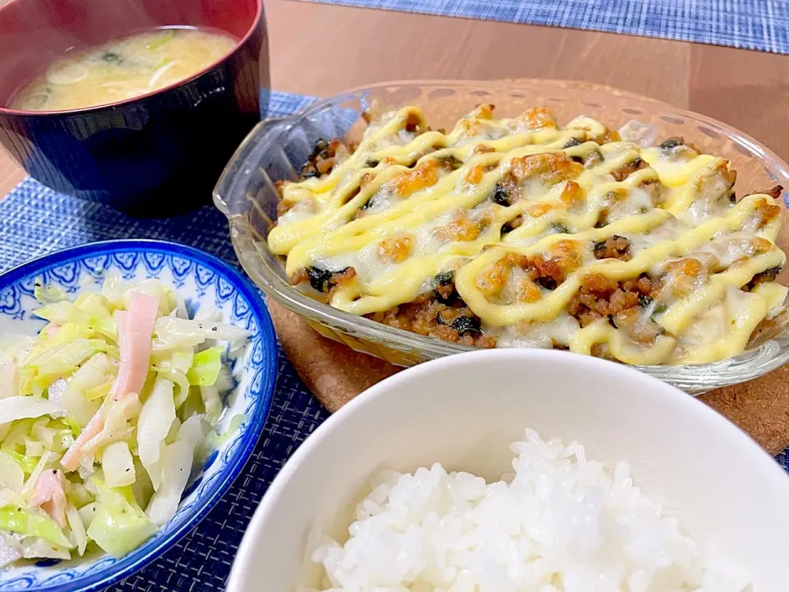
The distance from the camera to the sliced ham at 127,369 is 0.274 m.
The miso soup is at a depth of 0.359 m.
Of pixel 41,276 and pixel 622,496, the more remote from the camera is pixel 41,276.
Relative to the camera, the glass dish handle sits at a depth of 0.340 m.
As the crow flies, the glass dish handle at 245,169 to the miso soup at 123,69 is 0.068 m.
Pixel 708,6 is at a depth of 0.466 m.
